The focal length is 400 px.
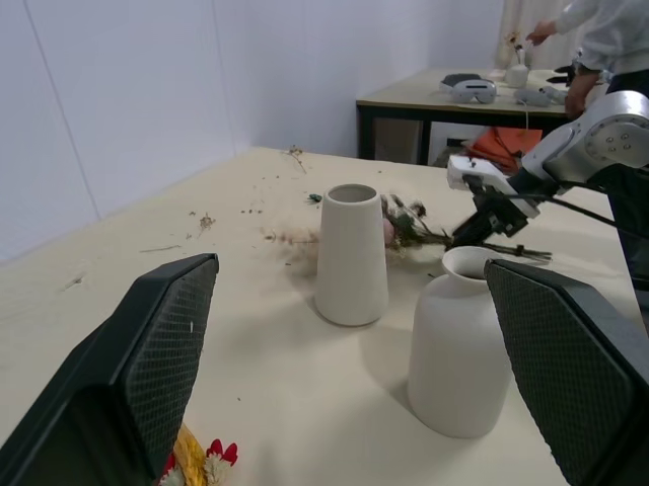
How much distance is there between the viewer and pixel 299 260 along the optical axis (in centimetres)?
52.3

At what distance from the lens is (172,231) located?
24.31 inches

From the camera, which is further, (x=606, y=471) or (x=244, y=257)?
(x=244, y=257)

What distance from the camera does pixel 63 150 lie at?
58.7 cm

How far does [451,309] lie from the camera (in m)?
0.26

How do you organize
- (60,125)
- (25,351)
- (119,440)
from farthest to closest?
(60,125), (25,351), (119,440)

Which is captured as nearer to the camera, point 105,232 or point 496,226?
point 496,226

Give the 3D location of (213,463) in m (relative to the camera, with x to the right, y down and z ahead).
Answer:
(-0.075, 0.148, 0.267)

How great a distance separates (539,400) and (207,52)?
0.84m

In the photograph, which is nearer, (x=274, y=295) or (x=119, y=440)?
(x=119, y=440)

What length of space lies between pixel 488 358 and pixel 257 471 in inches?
6.96

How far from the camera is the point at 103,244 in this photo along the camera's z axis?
1.953ft

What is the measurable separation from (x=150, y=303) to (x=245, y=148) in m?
0.88

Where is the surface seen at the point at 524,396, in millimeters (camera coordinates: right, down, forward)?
(42, 32, 84)

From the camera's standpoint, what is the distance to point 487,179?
0.43 meters

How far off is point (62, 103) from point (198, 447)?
538 millimetres

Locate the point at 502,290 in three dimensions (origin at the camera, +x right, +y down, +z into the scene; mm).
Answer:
(43, 11, 97)

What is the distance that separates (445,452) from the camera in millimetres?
290

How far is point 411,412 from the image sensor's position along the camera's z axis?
0.32 meters

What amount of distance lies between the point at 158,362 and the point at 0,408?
1.254 ft

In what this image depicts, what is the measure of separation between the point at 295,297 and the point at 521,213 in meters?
0.26

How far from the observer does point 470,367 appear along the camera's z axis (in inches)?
10.11

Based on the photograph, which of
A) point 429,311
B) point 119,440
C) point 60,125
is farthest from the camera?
point 60,125
